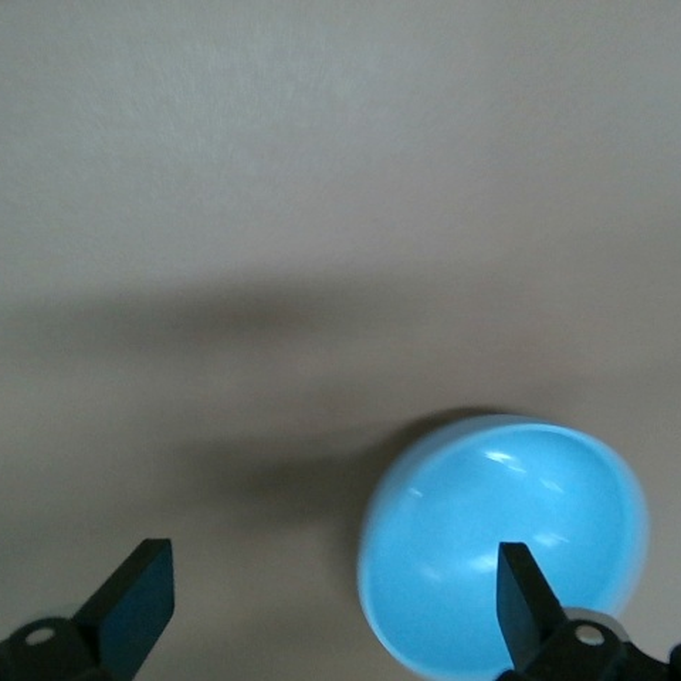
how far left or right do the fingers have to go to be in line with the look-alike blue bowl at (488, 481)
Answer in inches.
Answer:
right by 2.8 in
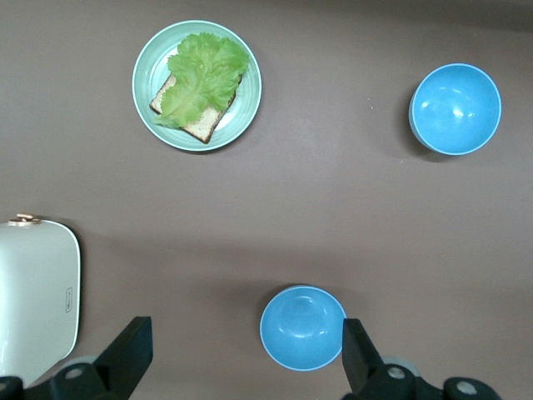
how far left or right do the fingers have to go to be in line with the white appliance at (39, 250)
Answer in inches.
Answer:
left by 11.9 in
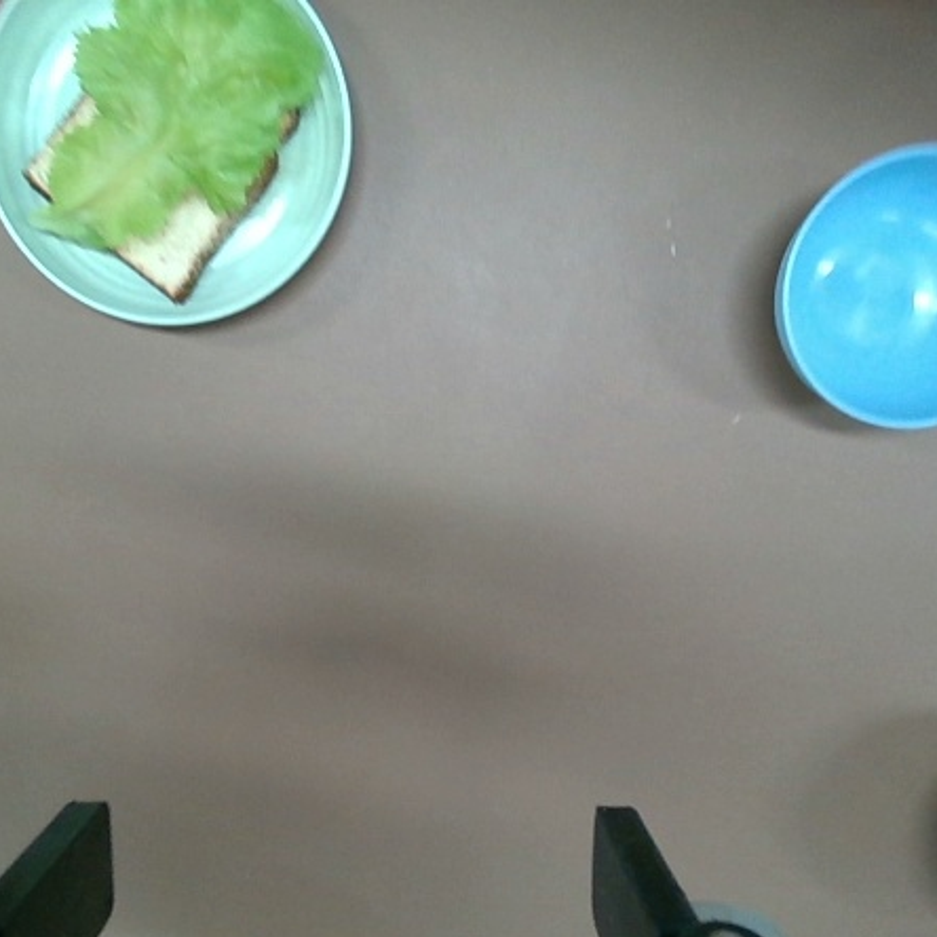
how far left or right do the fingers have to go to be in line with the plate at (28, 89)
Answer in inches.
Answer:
left by 7.5 in
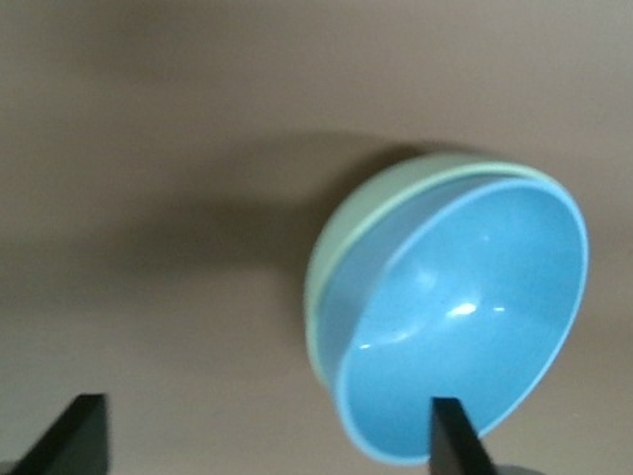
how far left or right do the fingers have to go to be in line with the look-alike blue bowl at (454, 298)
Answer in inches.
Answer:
right by 3.4 in
